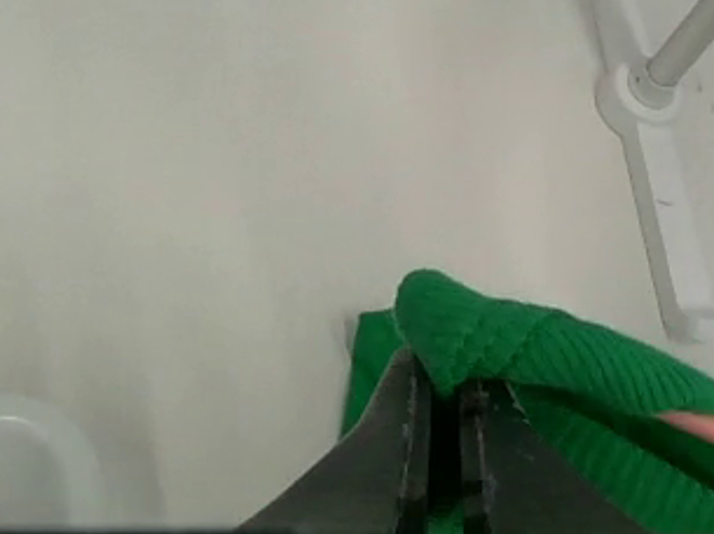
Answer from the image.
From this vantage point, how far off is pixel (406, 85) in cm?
I'd estimate 60.7cm.

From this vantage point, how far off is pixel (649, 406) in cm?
I'd estimate 13.6cm.

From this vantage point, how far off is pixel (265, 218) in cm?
I'd estimate 54.2cm.

